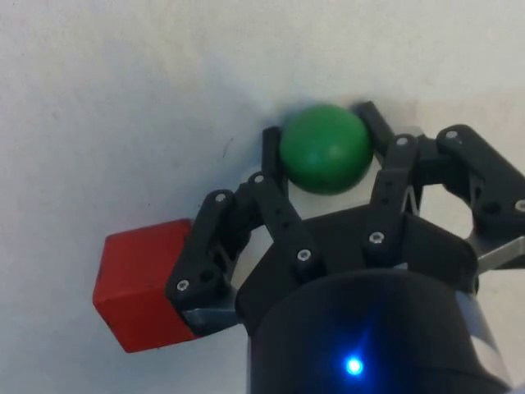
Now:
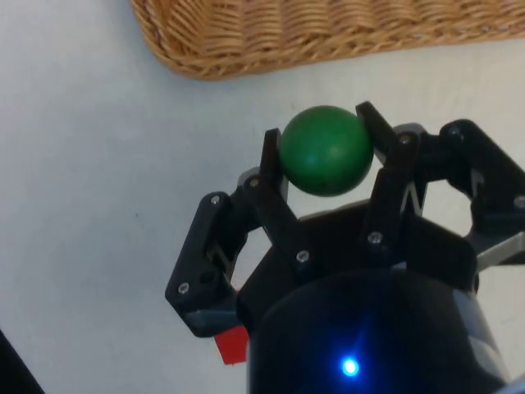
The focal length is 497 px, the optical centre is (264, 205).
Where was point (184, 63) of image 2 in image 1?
out of view
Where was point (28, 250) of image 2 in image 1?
out of view
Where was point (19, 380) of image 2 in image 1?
out of view
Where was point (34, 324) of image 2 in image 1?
out of view
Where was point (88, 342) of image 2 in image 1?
out of view
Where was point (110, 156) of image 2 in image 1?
out of view
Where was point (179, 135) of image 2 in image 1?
out of view
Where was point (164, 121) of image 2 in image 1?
out of view
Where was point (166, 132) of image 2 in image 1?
out of view
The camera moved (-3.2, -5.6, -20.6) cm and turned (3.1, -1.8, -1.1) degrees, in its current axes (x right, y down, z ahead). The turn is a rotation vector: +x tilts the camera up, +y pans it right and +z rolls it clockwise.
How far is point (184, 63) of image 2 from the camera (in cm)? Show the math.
Match in image 1: out of view, so can't triangulate
Depth ≈ 29.7 cm
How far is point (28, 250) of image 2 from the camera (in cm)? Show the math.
Match in image 1: out of view, so can't triangulate
Depth ≈ 45.6 cm
